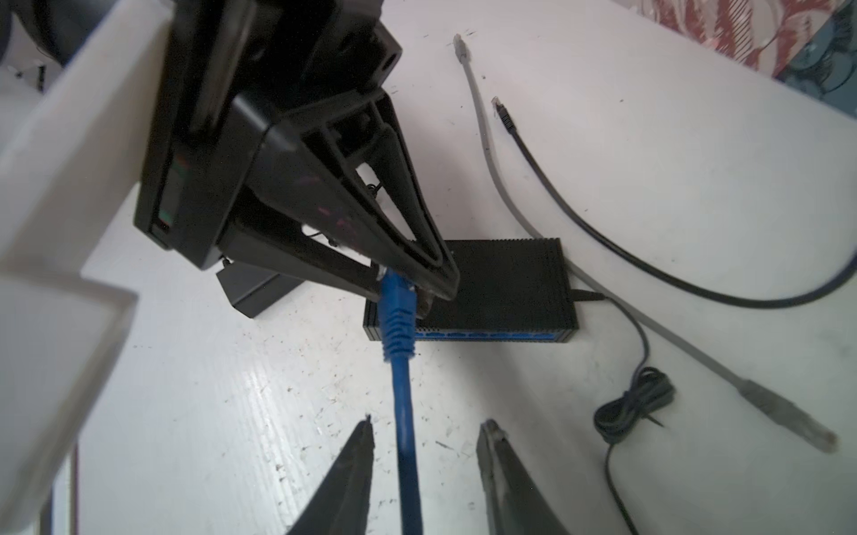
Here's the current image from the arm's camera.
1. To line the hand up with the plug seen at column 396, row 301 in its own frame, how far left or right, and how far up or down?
left: 0.4 inches, up: 1.1 inches
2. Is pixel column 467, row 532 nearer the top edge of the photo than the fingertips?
no
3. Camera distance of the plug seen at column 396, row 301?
~4.2 inches
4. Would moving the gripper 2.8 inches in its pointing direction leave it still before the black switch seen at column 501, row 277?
yes
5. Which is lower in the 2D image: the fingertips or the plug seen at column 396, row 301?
the fingertips
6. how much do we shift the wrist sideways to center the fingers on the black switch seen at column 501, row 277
right: 2.1 inches
